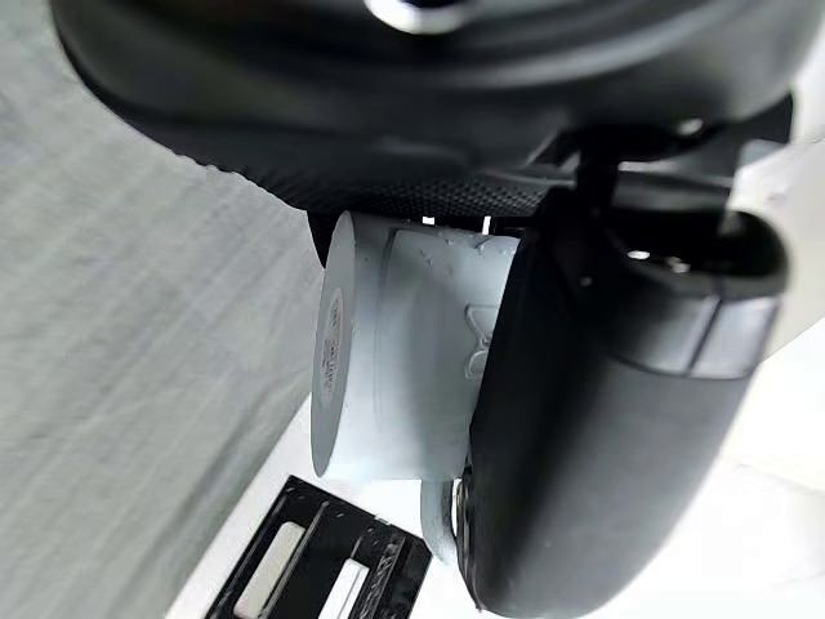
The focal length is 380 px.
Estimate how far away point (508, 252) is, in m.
0.084
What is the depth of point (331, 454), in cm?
7.5
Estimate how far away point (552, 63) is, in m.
0.039
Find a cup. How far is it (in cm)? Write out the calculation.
Pixel: (401, 363)
Opposite edges: (384, 479), (426, 223)
Apparent size = sqrt((426 - 384)^2 + (479 - 223)^2) = 259 px
Physical size: about 5.3 cm
Depth = focal length * physical size / apparent size = 380 * 5.3 / 259 = 7.8 cm
